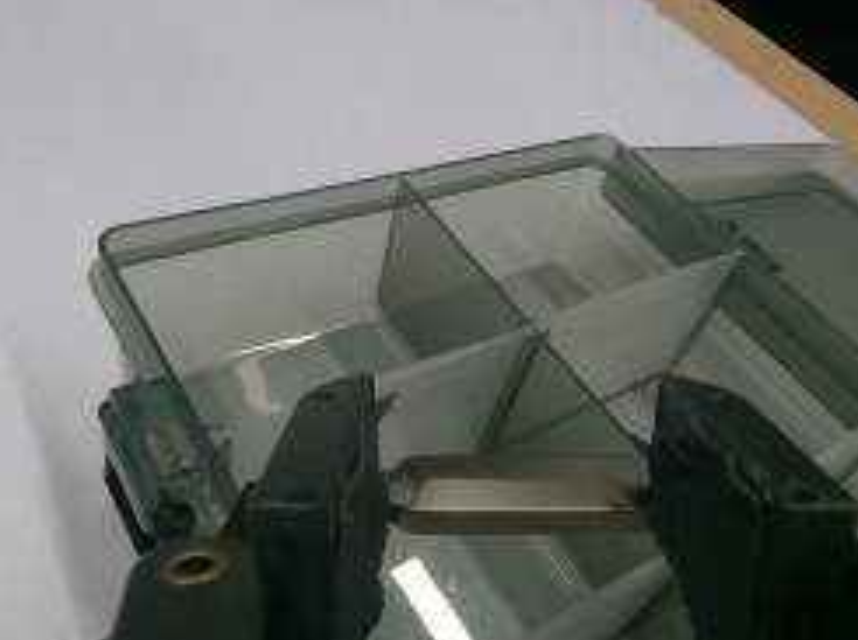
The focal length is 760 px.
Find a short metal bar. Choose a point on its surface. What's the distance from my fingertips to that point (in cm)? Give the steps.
Where the fingertips would meet: at (510, 432), depth ≈ 11.2 cm
Short metal bar: at (460, 494), depth ≈ 8.9 cm
Forward = object depth - fingertip depth = 8.9 - 11.2 = -2.3 cm
Right of the fingertips ≈ -0.8 cm
Down from the fingertips ≈ 0.6 cm
Distance = sqrt(forward^2 + right^2 + down^2) = sqrt((-2.3)^2 + (-0.8)^2 + 0.6^2) = 2.5 cm
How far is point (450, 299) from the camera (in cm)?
16.1
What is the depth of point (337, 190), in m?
0.155
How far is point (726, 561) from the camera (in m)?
0.075
